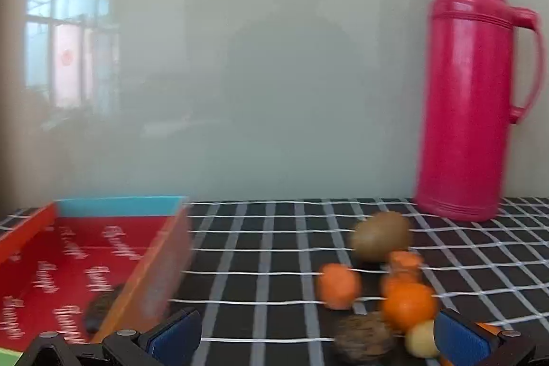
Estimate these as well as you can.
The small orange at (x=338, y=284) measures 34 mm across.
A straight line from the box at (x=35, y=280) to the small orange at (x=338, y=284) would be 300 mm long.
